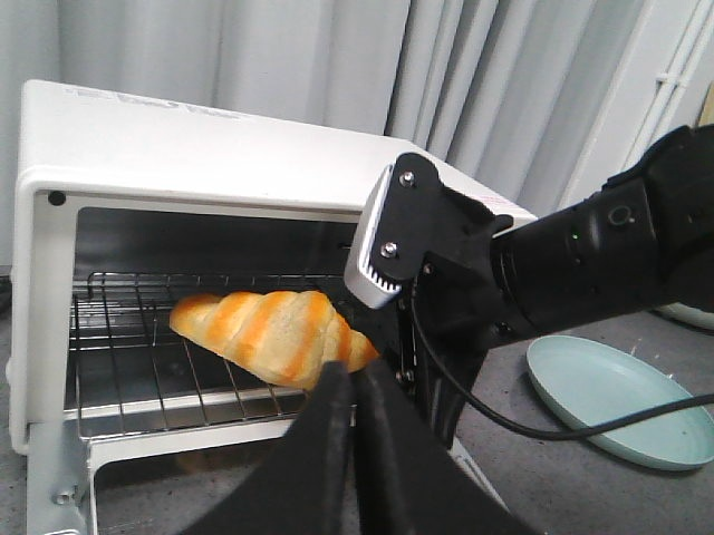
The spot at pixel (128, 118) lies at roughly 15.6in from the camera.
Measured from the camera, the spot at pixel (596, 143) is 36.5in away.
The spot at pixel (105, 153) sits 12.5in from the camera.
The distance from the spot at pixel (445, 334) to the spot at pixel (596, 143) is 30.3in.
